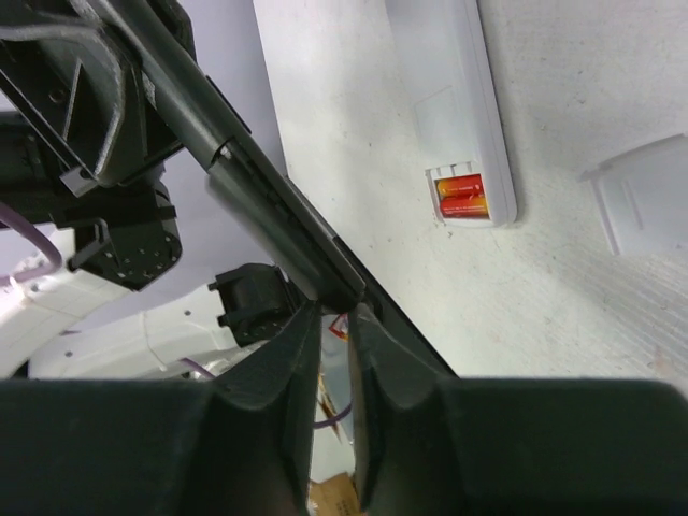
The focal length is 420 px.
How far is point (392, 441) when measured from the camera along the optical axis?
0.050 meters

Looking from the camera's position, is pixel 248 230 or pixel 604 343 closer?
pixel 248 230

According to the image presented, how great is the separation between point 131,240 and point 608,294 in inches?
11.35

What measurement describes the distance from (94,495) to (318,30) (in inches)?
15.66

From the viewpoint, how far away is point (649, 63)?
12.2 cm

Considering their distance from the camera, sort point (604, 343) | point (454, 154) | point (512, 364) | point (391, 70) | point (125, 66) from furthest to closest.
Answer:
point (391, 70) → point (512, 364) → point (454, 154) → point (604, 343) → point (125, 66)

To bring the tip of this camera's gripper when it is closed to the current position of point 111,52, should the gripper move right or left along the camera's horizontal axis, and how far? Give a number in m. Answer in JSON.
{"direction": "left", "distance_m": 0.063}

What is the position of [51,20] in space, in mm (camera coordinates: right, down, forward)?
(-100, -81, 144)

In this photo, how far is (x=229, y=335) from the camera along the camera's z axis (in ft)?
1.489

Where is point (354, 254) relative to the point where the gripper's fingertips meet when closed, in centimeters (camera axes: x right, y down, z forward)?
(1.7, -2.1, 32.7)

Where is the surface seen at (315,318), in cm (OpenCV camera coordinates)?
(-0.8, 1.8, 12.4)

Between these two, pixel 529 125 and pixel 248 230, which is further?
pixel 529 125

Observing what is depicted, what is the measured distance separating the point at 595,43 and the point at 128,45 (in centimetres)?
14.5

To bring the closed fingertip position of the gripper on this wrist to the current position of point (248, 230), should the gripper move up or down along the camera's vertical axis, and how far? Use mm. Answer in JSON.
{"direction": "up", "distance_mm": 27}

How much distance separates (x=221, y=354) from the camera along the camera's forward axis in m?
0.464

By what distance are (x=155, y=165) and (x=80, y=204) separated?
0.119 metres

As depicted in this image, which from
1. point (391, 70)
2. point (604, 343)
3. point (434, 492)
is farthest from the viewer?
point (391, 70)

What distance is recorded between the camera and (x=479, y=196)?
0.201 meters

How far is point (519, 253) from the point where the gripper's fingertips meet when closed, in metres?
0.106

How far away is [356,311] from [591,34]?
0.386 ft

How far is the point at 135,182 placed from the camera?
28.1 centimetres

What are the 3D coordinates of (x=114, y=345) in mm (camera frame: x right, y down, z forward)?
(-233, 91, 431)

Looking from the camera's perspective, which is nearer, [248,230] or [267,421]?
[267,421]

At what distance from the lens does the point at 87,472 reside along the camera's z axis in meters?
0.029

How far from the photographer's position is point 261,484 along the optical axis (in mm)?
56

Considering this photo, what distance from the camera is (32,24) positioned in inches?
5.85

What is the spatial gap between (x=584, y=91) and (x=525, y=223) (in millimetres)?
64
